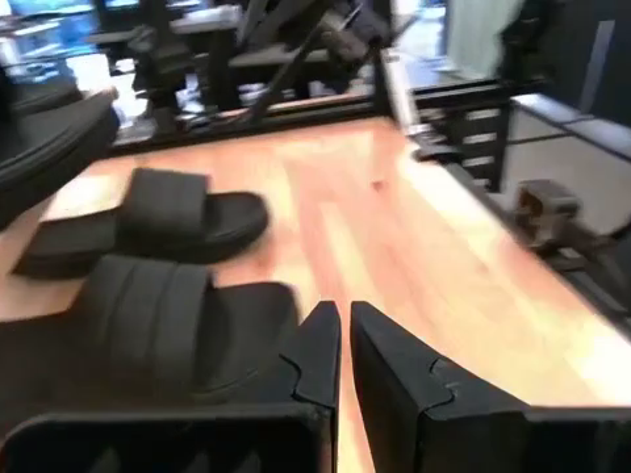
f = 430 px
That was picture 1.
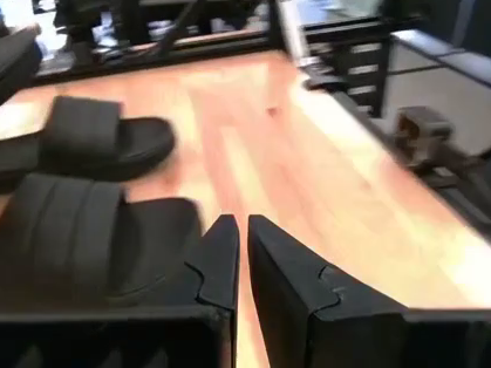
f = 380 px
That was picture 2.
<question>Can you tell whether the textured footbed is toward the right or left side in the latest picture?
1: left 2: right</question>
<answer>1</answer>
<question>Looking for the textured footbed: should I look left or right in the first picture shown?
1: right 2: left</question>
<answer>2</answer>
